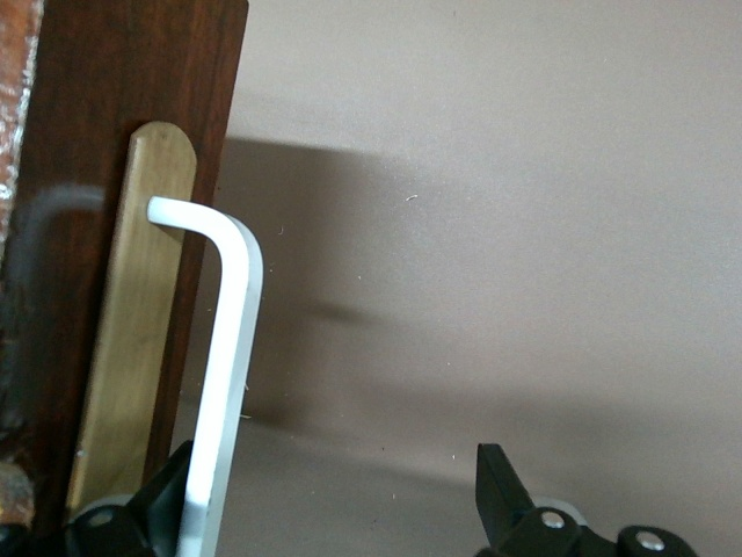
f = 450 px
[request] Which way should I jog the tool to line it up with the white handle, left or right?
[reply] left
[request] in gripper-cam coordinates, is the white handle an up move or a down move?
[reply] up
